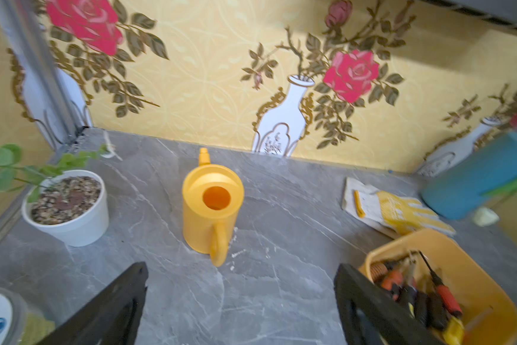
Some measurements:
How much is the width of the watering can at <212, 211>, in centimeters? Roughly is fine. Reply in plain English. The watering can at <212, 211> has a width of 8 cm.
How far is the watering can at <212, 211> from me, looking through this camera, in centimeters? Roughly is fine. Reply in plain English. The camera is separated from the watering can at <212, 211> by 27 cm.
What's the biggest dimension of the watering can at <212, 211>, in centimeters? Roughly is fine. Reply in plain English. Measured end to end, the watering can at <212, 211> is approximately 14 cm.
